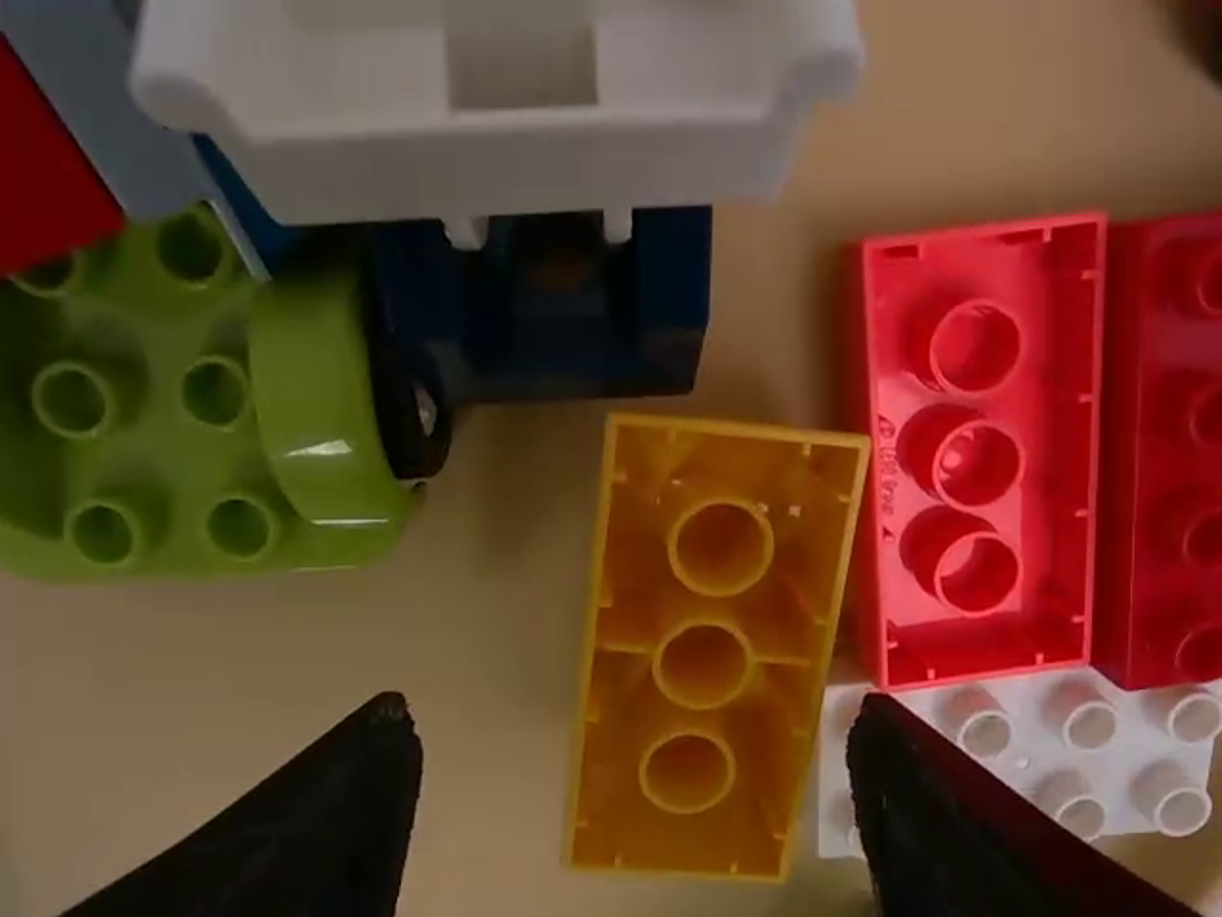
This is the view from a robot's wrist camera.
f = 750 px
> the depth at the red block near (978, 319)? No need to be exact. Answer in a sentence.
The camera sees the red block near (978, 319) at a depth of 10 centimetres.
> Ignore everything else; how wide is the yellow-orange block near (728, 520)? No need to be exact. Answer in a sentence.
The real-world width of the yellow-orange block near (728, 520) is close to 3 centimetres.
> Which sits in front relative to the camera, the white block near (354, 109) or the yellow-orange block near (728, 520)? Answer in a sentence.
Comparing the white block near (354, 109) and the yellow-orange block near (728, 520), the smaller distance from the camera belongs to the white block.
